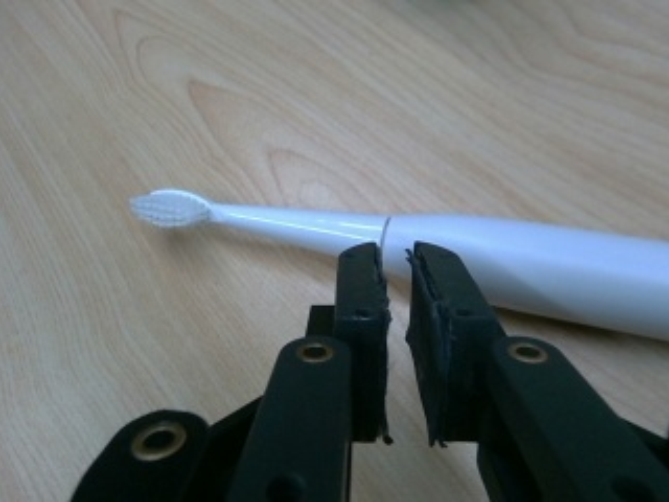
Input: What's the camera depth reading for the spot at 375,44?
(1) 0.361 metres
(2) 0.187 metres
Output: 2
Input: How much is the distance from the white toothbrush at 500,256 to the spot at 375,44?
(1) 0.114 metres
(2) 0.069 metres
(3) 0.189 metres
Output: 1
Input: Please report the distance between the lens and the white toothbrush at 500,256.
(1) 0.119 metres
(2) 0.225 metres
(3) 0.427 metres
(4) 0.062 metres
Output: 1
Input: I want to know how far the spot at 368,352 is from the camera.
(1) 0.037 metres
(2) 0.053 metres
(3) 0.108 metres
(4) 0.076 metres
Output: 4
